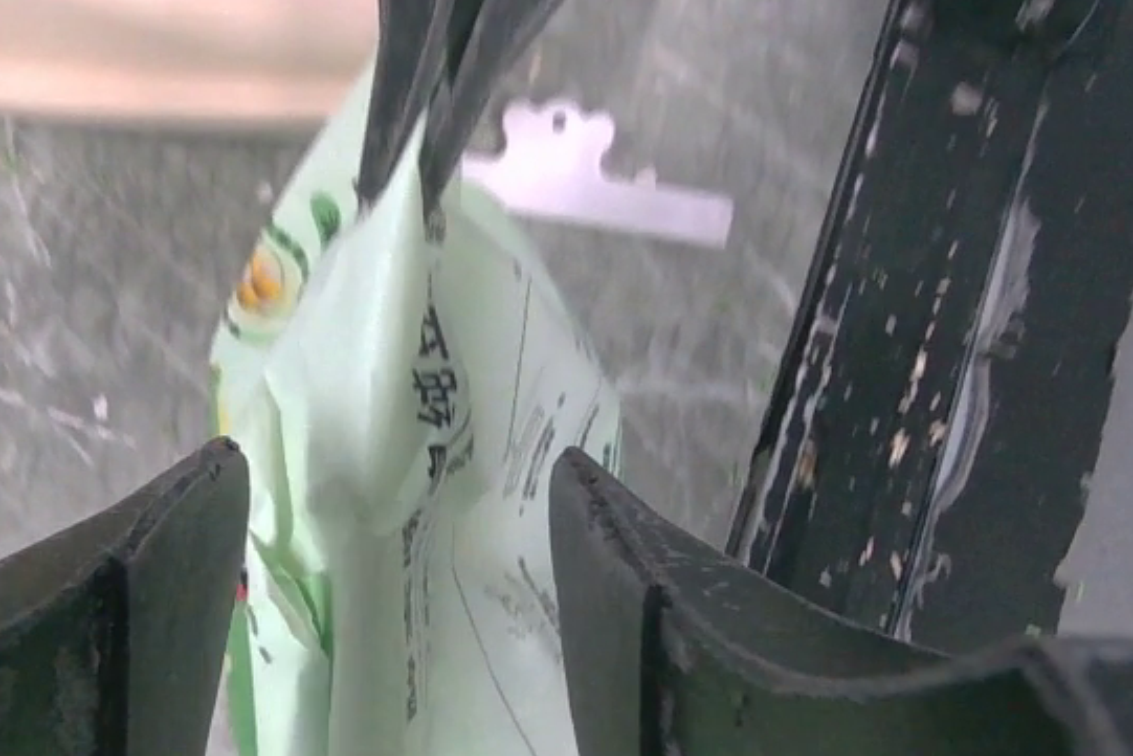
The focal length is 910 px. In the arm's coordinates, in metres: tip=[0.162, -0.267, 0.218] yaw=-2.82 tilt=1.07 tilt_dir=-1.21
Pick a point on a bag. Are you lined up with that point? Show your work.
Bag: pixel (409, 390)
Spot straight below the gripper: (402, 463)
Gap right in the picture: about 0.001 m
Gap up in the picture: about 0.013 m
Picture right, in the arm's axes = (cos(yaw), sin(yaw)) = (cos(-2.82), sin(-2.82)) = (-0.949, -0.316)
Picture up, in the arm's axes = (-sin(yaw), cos(yaw)) = (0.316, -0.949)
Move = gap right * picture right + gap up * picture up = 0.001 * (-0.949, -0.316) + 0.013 * (0.316, -0.949) = (0.003, -0.013) m
New position = tip + move = (0.162, -0.267) + (0.003, -0.013) = (0.165, -0.280) m
Distance to move = sqrt(0.003^2 + (-0.013)^2) = 0.013 m
Lined up (within 0.02 m)? 0.013 < 0.02, so yes
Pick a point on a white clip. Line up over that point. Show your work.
White clip: pixel (539, 176)
Spot straight below the gripper: (402, 463)
Gap right in the picture: about 0.035 m
Gap up in the picture: about 0.133 m
Picture right, in the arm's axes = (cos(yaw), sin(yaw)) = (cos(-2.82), sin(-2.82)) = (-0.949, -0.316)
Picture up, in the arm's axes = (-sin(yaw), cos(yaw)) = (0.316, -0.949)
Move = gap right * picture right + gap up * picture up = 0.035 * (-0.949, -0.316) + 0.133 * (0.316, -0.949) = (0.009, -0.137) m
New position = tip + move = (0.162, -0.267) + (0.009, -0.137) = (0.171, -0.404) m
Distance to move = sqrt(0.009^2 + (-0.137)^2) = 0.137 m
Lined up before moving (within 0.02 m)? 0.137 >= 0.02, so no
